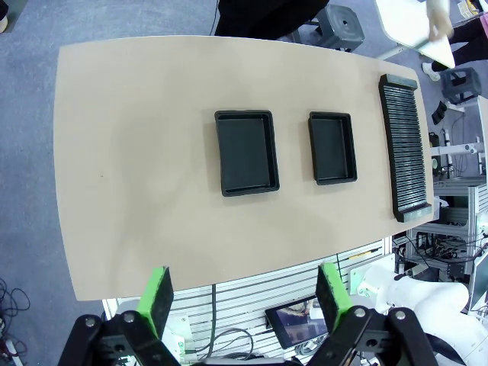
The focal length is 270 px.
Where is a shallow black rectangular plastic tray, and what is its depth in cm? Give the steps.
Position in the image: (245, 131)
Edges: (243, 111), (250, 193)
Apparent size = √((250 - 243)² + (193 - 111)²) = 82 px
Actual size ≈ 18.8 cm
Distance = focal length · actual size / apparent size = 270 · 18.8 / 82 = 61.9 cm
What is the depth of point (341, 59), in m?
0.739
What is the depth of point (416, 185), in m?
0.823
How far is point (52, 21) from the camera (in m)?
1.138
